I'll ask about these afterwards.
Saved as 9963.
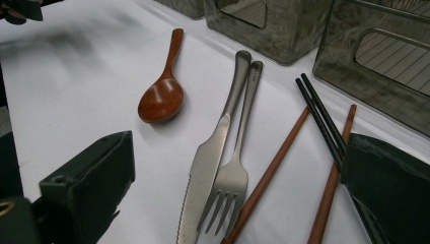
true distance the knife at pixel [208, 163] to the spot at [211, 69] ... 0.122 m.
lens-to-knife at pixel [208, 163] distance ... 0.169 m.
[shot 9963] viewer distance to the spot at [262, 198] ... 0.148 m.
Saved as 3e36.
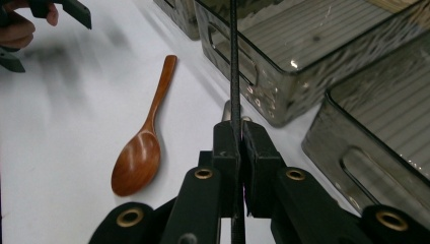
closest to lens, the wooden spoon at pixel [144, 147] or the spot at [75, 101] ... The wooden spoon at pixel [144, 147].
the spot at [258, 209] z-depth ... 0.076 m.
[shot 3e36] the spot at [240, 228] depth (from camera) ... 0.080 m.
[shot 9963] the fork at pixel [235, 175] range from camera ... 0.161 m.
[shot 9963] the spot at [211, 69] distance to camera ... 0.250 m.
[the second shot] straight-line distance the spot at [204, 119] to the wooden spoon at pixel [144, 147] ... 0.067 m.
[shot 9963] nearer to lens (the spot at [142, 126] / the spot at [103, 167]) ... The spot at [103, 167].
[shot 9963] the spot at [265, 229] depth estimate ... 0.136 m.
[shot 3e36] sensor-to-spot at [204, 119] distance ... 0.234 m.
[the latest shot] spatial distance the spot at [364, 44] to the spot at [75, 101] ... 0.314 m.
